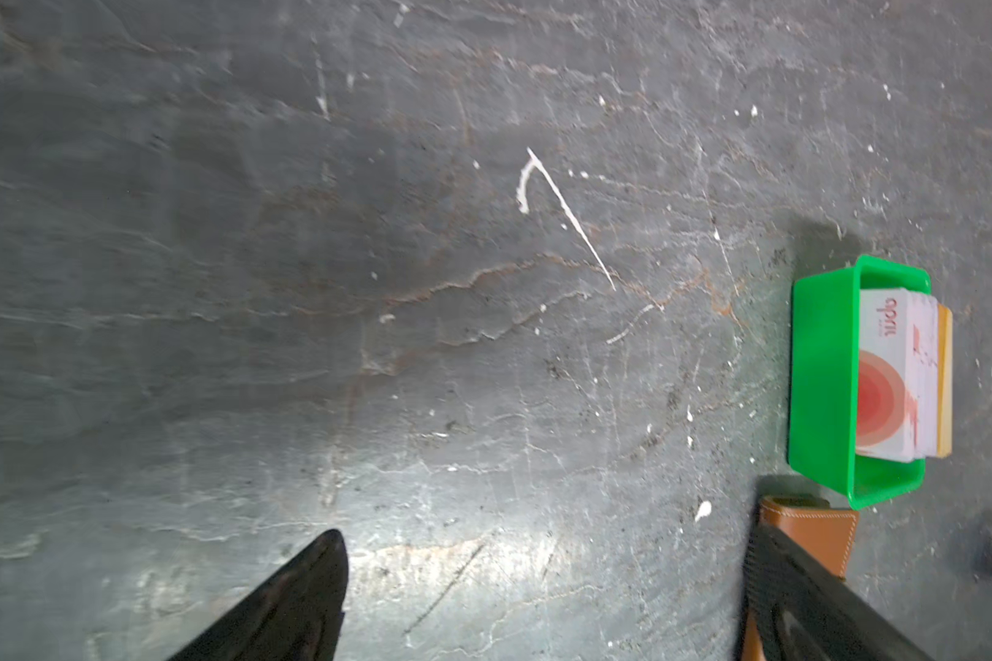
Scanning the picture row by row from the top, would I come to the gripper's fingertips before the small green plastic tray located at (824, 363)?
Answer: no
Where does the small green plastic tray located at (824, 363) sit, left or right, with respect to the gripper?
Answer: right
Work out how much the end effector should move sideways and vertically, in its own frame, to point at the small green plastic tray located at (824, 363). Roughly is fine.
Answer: right: 16 cm / down: 4 cm
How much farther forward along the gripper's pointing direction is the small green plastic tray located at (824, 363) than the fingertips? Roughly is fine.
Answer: about 14 cm
